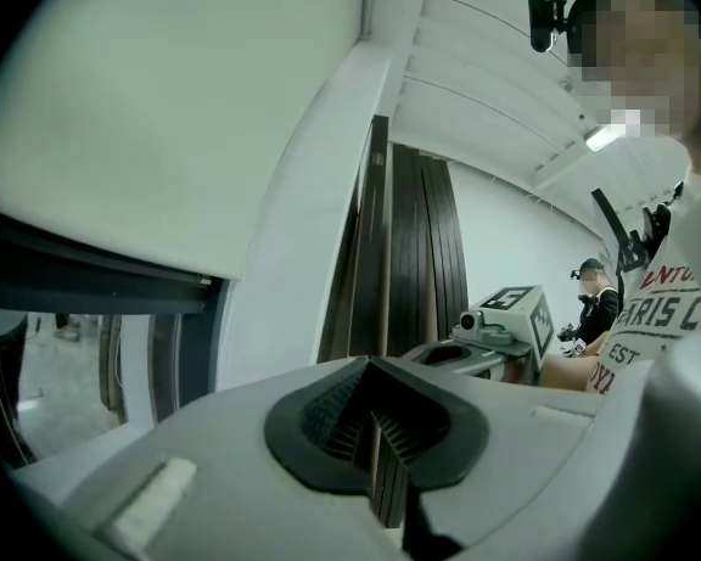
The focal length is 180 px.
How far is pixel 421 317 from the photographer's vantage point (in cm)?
57.9

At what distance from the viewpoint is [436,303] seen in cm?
58.4

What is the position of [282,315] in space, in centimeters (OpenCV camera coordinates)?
(-16.0, 8.4, 42.2)

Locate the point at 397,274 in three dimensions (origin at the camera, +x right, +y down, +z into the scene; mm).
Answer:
(155, -20, 593)

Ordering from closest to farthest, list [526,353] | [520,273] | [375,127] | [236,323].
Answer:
[526,353], [236,323], [375,127], [520,273]

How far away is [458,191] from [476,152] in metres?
0.562

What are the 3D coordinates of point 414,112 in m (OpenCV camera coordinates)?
(0.584, -1.599, 1.286)

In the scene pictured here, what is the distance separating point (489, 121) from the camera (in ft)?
3.499

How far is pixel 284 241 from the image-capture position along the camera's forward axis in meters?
0.440

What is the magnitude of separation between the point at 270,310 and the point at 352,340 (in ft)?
0.696

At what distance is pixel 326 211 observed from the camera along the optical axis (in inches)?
17.65

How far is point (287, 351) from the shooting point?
415 mm

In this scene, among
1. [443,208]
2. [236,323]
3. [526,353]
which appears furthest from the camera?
[443,208]

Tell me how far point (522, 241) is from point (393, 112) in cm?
190.6

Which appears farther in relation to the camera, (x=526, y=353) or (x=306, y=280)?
(x=306, y=280)

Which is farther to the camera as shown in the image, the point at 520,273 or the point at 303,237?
the point at 520,273

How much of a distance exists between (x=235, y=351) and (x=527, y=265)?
8.083 ft

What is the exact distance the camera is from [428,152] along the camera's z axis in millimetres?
1522

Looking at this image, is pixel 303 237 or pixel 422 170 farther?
pixel 422 170

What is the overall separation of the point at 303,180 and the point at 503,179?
226.0cm

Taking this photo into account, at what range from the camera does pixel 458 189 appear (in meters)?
1.581

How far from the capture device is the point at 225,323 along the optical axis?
0.416 metres

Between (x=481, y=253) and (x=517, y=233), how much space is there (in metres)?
0.641
